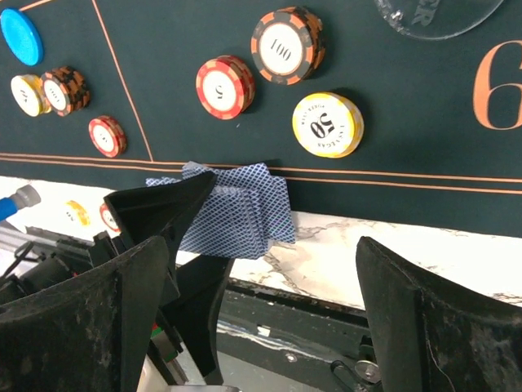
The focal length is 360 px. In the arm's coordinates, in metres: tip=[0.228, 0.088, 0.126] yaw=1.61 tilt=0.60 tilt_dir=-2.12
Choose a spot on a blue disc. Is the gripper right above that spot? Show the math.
Blue disc: at (19, 32)
Spot straight below the gripper: (342, 157)
Gap right in the image ≈ -0.329 m
Gap up in the image ≈ 0.056 m
Image right, in the arm's axes = (cos(yaw), sin(yaw)) = (cos(1.61), sin(1.61)) = (-0.039, 0.999)
Image up, in the arm's axes = (-sin(yaw), cos(yaw)) = (-0.999, -0.039)
Move = gap right · image right + gap up · image up = -0.329 · (-0.039, 0.999) + 0.056 · (-0.999, -0.039) = (-0.043, -0.331) m
Goal = tip + move = (0.228, 0.088) + (-0.043, -0.331) = (0.185, -0.243) m
Length of the move = √((-0.043)² + (-0.331)²) = 0.334 m
Lined up (within 0.02 m)? 0.334 ≥ 0.02, so no
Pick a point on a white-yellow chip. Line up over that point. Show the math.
White-yellow chip: at (327, 130)
Spot straight below the gripper: (342, 157)
Gap right in the image ≈ -0.010 m
Gap up in the image ≈ 0.016 m
Image right, in the arm's axes = (cos(yaw), sin(yaw)) = (cos(1.61), sin(1.61)) = (-0.039, 0.999)
Image up, in the arm's axes = (-sin(yaw), cos(yaw)) = (-0.999, -0.039)
Move = gap right · image right + gap up · image up = -0.010 · (-0.039, 0.999) + 0.016 · (-0.999, -0.039) = (-0.016, -0.011) m
Goal = tip + move = (0.228, 0.088) + (-0.016, -0.011) = (0.212, 0.077) m
Length of the move = √((-0.016)² + (-0.011)²) = 0.019 m
Lined up before moving (within 0.02 m)? 0.019 < 0.02, so yes
